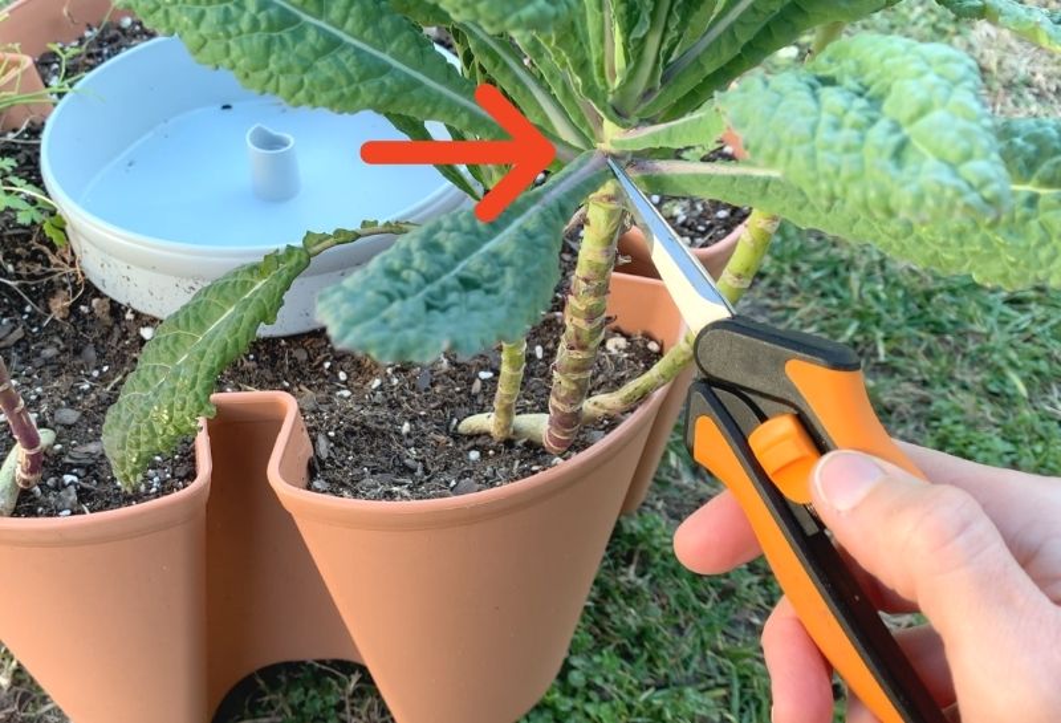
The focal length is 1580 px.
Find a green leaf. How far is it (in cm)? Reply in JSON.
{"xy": [878, 129], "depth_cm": 50.3}
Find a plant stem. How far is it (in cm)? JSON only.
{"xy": [585, 316], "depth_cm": 66.0}
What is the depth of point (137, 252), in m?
0.759
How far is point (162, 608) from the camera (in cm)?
74.8
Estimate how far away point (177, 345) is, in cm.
68.5
